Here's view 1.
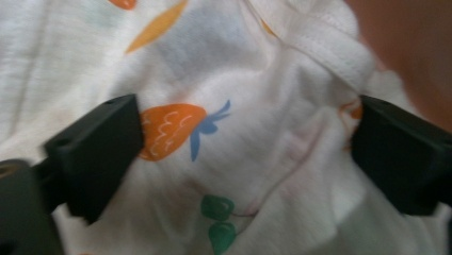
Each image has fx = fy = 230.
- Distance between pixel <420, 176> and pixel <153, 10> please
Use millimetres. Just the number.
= 105
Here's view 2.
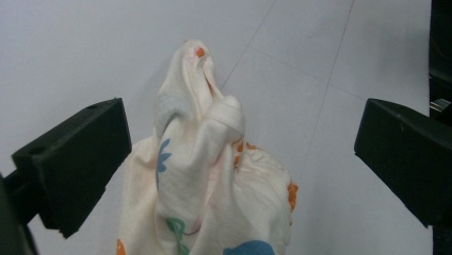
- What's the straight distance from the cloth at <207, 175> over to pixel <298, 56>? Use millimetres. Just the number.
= 181
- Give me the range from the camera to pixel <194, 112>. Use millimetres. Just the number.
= 144
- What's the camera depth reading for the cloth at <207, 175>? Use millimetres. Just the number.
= 127
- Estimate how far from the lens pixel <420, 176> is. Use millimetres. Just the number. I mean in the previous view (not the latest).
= 66
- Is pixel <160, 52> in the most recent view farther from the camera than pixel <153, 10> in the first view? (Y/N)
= Y
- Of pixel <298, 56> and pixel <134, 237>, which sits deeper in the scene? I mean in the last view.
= pixel <298, 56>
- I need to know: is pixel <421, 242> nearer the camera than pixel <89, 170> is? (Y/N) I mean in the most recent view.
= N
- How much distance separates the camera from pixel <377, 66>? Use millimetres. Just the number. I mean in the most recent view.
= 260
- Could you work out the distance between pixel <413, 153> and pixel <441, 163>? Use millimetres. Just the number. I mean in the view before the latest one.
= 7
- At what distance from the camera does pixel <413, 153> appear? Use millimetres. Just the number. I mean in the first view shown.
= 68
